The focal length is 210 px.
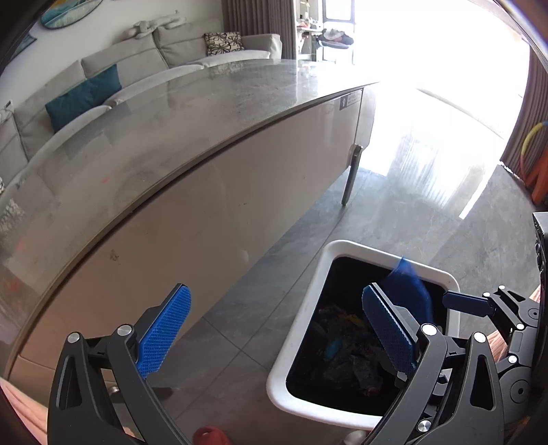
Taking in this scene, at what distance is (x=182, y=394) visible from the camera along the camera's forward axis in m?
0.343

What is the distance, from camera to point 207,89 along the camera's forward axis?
301 mm

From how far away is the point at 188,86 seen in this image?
0.356 meters

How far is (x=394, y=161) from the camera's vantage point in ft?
2.779

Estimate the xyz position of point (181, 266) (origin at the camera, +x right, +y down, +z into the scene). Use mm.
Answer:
(-92, 37, 193)

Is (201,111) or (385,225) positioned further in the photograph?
(385,225)

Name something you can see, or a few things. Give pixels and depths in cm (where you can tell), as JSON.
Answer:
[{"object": "dark leg", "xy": [351, 178], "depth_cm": 56.9}, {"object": "bag", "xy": [408, 284]}, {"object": "bin", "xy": [319, 274]}]

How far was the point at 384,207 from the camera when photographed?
2.153ft

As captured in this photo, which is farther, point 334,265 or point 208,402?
point 208,402

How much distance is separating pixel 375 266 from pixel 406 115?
1797 millimetres

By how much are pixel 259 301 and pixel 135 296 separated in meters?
0.366

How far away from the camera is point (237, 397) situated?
1.143 ft

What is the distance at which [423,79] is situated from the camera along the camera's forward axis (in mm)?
2175

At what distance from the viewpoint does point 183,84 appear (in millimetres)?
401

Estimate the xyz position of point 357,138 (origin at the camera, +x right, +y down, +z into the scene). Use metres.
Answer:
(0.195, -0.211, 0.434)

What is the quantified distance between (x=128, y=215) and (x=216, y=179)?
8.2 centimetres

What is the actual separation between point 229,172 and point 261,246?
0.153 m
